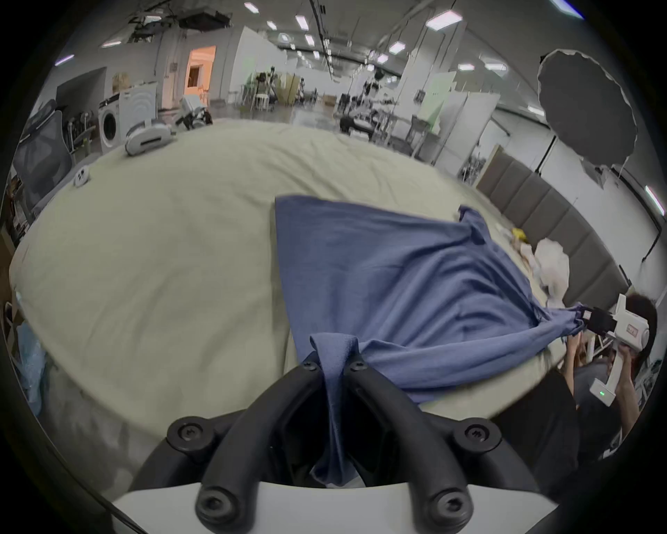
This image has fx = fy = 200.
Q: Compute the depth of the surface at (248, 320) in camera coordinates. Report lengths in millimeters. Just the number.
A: 171
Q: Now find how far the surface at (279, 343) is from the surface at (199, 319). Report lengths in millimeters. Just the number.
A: 81
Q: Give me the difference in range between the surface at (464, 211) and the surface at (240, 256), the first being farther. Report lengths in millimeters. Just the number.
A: 272
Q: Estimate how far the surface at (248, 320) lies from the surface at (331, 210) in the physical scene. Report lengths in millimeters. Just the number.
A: 200
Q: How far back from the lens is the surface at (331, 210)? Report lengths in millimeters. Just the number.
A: 295
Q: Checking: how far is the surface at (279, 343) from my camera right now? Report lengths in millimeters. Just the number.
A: 166
